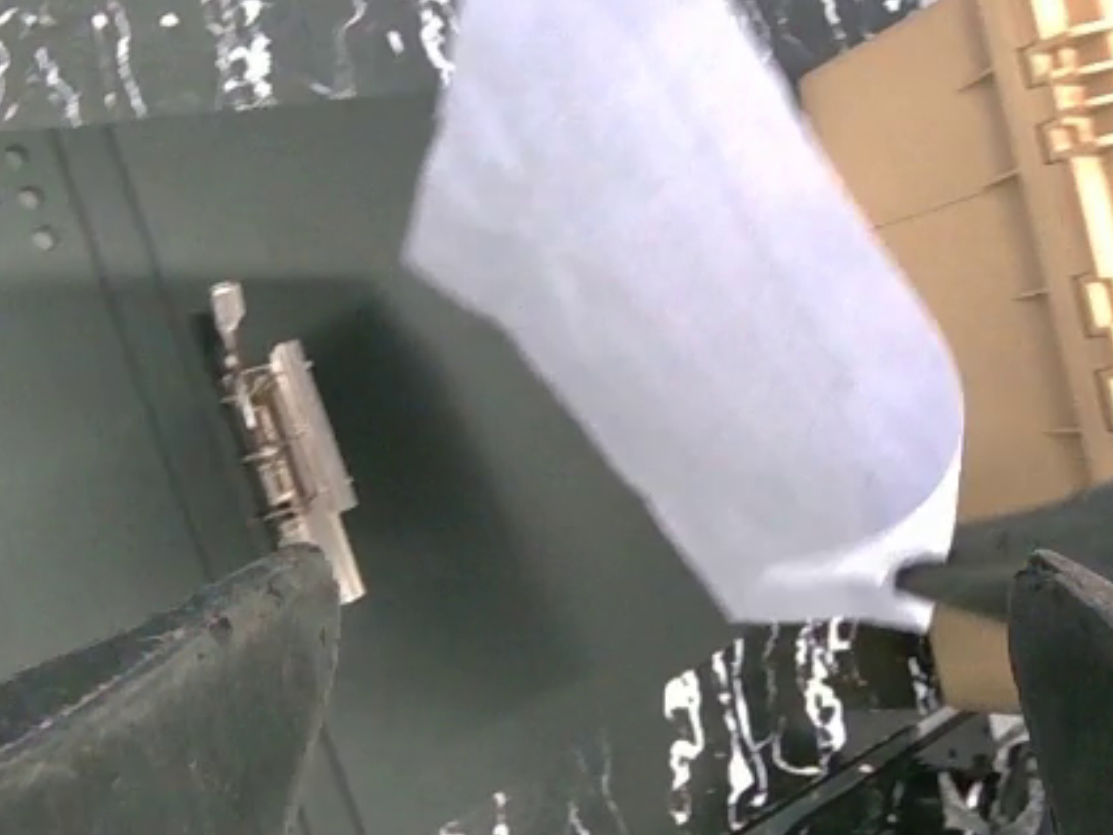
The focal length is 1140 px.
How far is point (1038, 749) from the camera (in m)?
0.14
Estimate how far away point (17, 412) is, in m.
0.39
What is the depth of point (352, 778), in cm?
44.9
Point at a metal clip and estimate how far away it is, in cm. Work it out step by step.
Pixel: (294, 459)
Edge pixels: (245, 456), (329, 426)
Span in the image = √((329 − 245)² + (456 − 426)²) = 89 px
Physical span ≈ 3.4 cm
Depth = focal length × physical span / span in the image = 1140 × 3.4 / 89 = 43.6 cm
